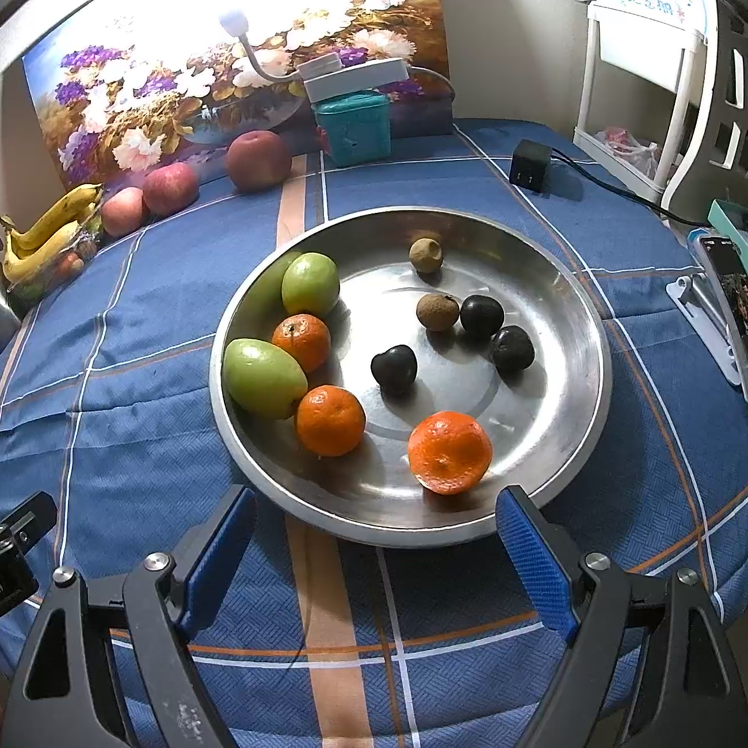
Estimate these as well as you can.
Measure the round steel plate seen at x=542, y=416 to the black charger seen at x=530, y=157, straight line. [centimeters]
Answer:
27.5 centimeters
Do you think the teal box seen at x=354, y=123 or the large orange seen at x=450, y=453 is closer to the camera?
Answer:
the large orange
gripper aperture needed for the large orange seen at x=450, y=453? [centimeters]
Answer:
3.8 centimeters
